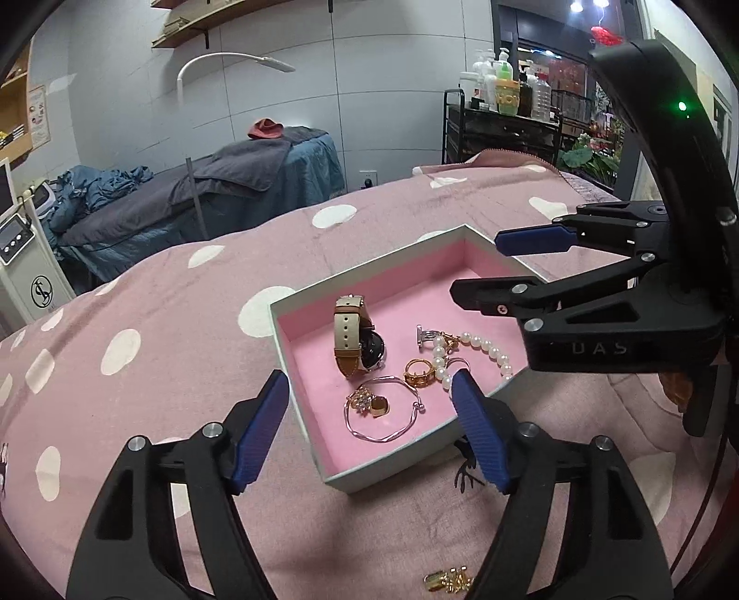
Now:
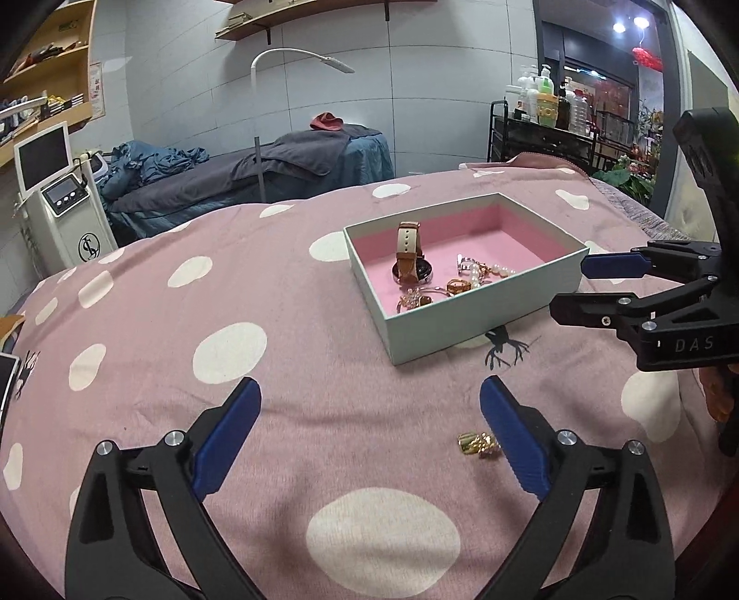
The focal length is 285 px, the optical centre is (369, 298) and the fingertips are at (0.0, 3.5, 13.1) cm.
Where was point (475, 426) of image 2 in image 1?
[443, 561]
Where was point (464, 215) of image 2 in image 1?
[421, 260]
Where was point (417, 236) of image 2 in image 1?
[360, 319]
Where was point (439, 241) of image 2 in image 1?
[392, 297]
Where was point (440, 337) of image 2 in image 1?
[398, 466]
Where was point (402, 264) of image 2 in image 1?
[344, 363]
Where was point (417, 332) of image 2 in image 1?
[365, 477]
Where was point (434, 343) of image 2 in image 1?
[391, 470]
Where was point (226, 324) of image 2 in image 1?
[158, 437]
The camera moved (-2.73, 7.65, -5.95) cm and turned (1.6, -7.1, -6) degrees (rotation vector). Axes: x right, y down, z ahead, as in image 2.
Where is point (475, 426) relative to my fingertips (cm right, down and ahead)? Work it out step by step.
In image 1: (443, 561)
Lens distortion: too large to triangulate
Estimated depth ≈ 15.2 cm
Right of the camera ≈ 6.5 cm
Down from the camera ≈ 7.8 cm
From the fingertips = (right, down, depth) - fingertips = (6.5, 7.8, 15.2) - (0.0, 3.5, 13.1) = (6.5, 4.3, 2.1) cm
Is that point where the fingertips would close? no
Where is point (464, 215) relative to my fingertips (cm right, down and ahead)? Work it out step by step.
In image 1: (421, 260)
Lens distortion: too large to triangulate
Estimated depth ≈ 31.3 cm
Right of the camera ≈ 11.3 cm
Down from the camera ≈ -9.8 cm
From the fingertips = (right, down, depth) - fingertips = (11.3, -9.8, 31.3) - (0.0, 3.5, 13.1) = (11.3, -13.3, 18.2) cm
Is that point where the fingertips would close? no
